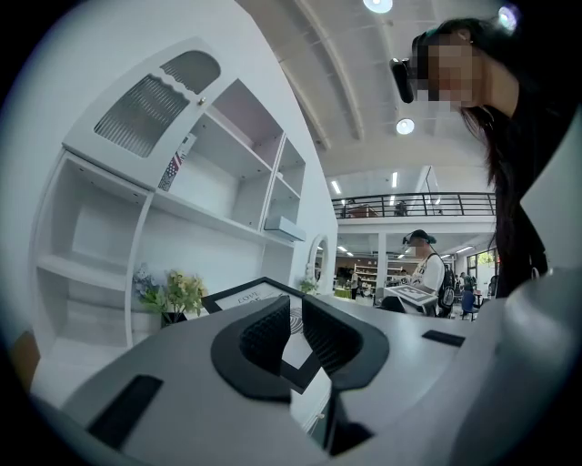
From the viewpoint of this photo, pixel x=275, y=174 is 26.9 inches away.
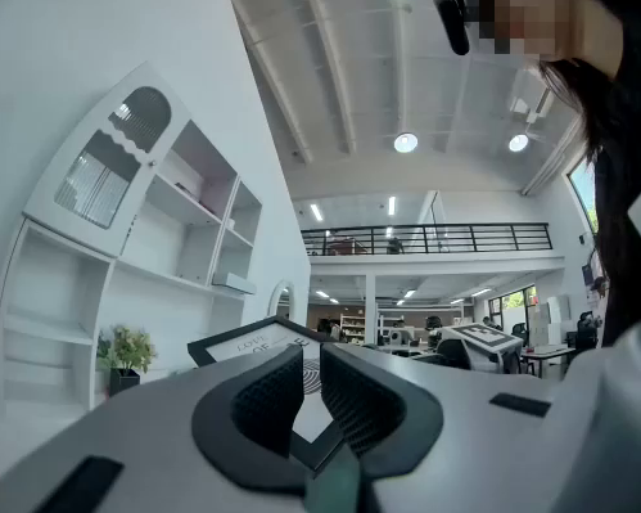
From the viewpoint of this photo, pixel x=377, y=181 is 208.0 inches away.
